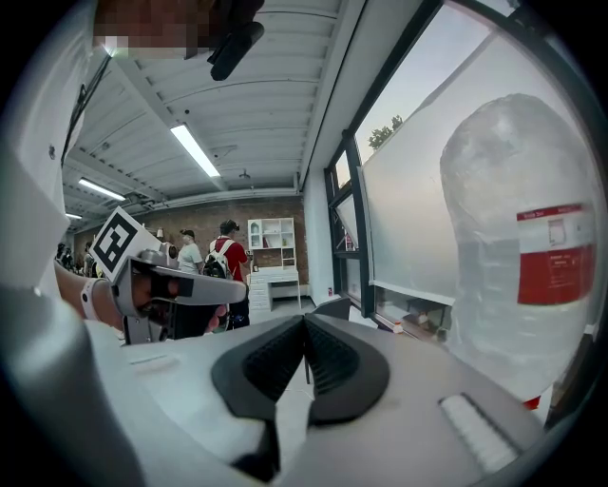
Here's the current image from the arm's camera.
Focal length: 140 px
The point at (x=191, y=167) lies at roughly 217 cm from the camera.
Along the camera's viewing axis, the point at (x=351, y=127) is 143 cm out.
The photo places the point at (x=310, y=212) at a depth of 275 cm.
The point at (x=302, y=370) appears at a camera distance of 112 cm.
